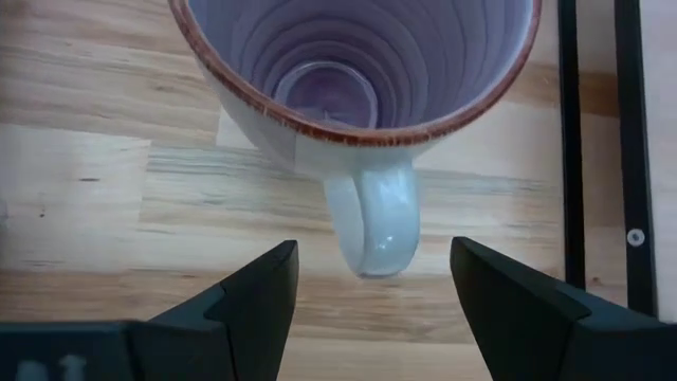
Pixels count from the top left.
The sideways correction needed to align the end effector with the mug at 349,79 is 0.7 cm to the left.
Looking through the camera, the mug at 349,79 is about 16.4 cm away.
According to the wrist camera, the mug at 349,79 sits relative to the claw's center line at 5.1 cm up.
